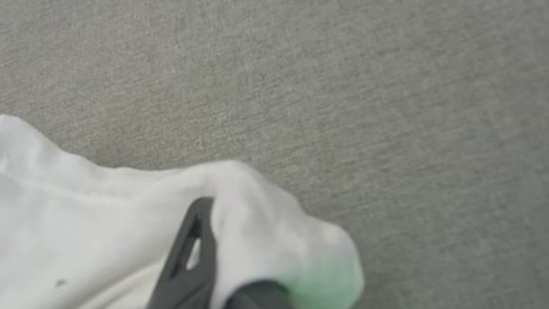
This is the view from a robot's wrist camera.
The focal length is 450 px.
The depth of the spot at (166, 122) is 0.173 m.
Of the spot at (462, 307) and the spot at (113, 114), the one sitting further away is the spot at (113, 114).
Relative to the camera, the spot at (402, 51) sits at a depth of 0.168 m.
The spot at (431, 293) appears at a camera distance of 0.129 m.
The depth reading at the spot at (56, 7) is 0.232 m.
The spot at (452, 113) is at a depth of 0.153 m.
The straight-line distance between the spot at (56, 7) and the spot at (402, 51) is 0.179 m.
